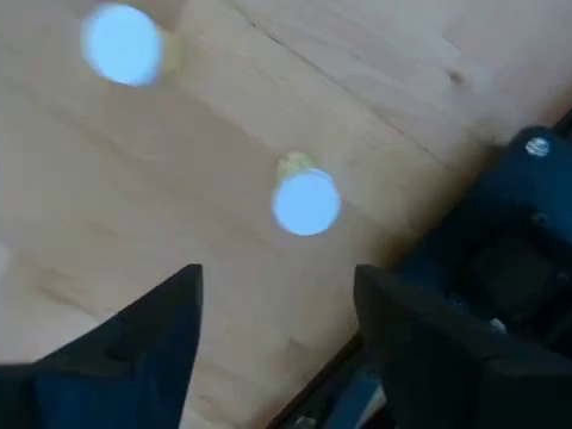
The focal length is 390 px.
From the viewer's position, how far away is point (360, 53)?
19.6 centimetres

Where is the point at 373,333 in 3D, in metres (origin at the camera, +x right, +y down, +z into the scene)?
(0.023, 0.032, 0.106)

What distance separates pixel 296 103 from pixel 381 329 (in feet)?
0.448

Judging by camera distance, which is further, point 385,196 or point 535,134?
point 385,196

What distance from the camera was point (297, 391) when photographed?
0.894 feet

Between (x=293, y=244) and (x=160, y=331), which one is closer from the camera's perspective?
(x=160, y=331)

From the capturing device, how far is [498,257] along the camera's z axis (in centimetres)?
19.0

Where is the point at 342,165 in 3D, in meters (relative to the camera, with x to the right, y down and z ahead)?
(0.030, -0.027, 0.216)

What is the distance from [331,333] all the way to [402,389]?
16.8 centimetres

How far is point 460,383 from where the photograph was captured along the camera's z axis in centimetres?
7.0

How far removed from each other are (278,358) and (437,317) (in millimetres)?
203

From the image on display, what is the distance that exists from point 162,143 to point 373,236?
0.432 feet

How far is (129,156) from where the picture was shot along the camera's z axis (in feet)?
0.685

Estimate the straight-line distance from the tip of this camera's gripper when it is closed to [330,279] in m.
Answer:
0.136

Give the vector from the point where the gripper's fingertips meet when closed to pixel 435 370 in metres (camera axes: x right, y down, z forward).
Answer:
(0.029, 0.012, -0.032)

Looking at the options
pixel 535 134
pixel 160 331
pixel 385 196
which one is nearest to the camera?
pixel 160 331

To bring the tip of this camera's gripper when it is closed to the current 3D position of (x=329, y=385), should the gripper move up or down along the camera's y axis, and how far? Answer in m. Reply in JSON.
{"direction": "down", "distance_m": 0.090}

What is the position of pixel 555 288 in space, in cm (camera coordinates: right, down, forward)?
(10.5, 2.9, 16.2)

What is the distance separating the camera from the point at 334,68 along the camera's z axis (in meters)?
0.199

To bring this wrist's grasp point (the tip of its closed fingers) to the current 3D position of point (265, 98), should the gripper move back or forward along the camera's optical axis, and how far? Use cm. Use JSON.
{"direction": "forward", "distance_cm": 9.2}

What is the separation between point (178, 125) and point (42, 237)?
0.368 ft

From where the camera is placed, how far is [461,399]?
2.77 inches

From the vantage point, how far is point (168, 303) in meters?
0.076

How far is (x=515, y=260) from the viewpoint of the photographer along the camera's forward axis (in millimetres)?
181

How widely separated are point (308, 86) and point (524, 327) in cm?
15.9

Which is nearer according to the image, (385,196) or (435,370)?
(435,370)

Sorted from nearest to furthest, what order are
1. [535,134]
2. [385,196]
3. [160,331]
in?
[160,331] → [535,134] → [385,196]
